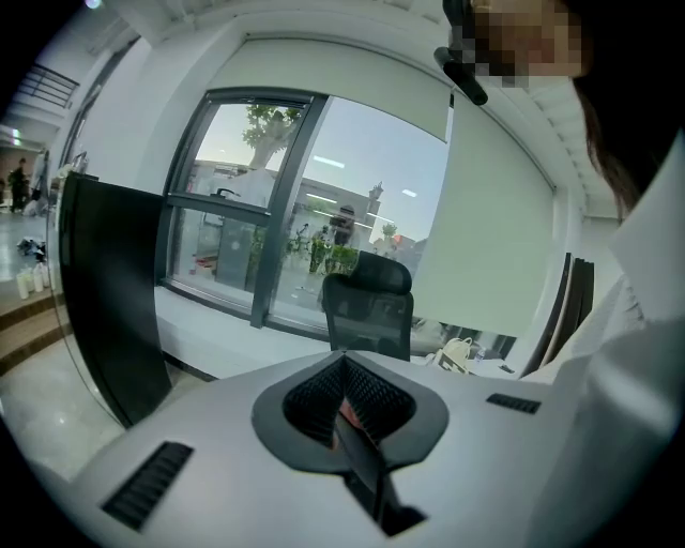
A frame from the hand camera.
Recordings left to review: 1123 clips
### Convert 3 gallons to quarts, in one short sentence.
3 gallons is 12 quarts.

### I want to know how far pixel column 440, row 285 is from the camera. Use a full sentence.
Pixel column 440, row 285 lies at roughly 94.5 cm from the camera.

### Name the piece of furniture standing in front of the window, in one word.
Chair

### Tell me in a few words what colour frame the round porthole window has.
Not round; rectangular, with a dark grey frame.

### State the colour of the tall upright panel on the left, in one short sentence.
The tall panel is black.

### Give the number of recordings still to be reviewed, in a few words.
1123 clips

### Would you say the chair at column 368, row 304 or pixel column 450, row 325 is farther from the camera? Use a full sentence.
When the chair at column 368, row 304 and pixel column 450, row 325 are compared by camera distance, the farther is pixel column 450, row 325.

